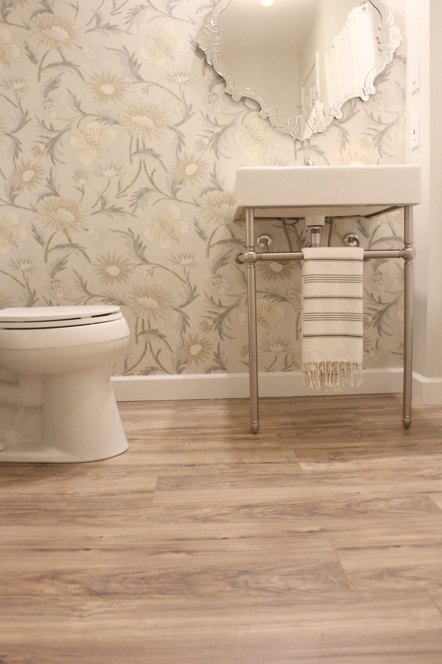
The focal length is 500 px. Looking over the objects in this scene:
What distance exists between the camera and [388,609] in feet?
2.56

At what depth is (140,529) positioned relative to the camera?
1044mm

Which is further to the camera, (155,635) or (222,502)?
(222,502)

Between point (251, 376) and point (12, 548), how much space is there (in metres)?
0.83

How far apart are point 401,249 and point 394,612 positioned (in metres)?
1.15

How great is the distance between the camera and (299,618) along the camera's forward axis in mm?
770

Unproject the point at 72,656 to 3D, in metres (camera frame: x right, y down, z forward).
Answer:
(-0.21, 0.46, 0.71)

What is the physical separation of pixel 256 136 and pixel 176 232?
1.56 feet

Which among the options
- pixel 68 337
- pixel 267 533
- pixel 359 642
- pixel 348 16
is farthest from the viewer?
pixel 348 16

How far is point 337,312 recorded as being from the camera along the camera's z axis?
1.52 meters

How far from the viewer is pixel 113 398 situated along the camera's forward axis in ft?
4.85

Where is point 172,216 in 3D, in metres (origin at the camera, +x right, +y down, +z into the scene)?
(-0.19, -0.45, 1.94)

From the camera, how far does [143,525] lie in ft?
3.48

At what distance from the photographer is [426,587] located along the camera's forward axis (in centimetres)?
83

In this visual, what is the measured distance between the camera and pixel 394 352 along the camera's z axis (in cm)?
204

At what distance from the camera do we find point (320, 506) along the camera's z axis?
112 cm

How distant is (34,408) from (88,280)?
667 mm

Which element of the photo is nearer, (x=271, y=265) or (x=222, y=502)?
(x=222, y=502)

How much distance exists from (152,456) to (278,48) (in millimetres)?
1511

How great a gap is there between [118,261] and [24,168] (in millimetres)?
494

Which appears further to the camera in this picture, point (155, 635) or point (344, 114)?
point (344, 114)

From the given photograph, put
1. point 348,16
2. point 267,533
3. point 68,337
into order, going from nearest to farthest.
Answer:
point 267,533, point 68,337, point 348,16

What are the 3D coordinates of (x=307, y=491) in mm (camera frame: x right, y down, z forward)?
(206, 380, 1195)
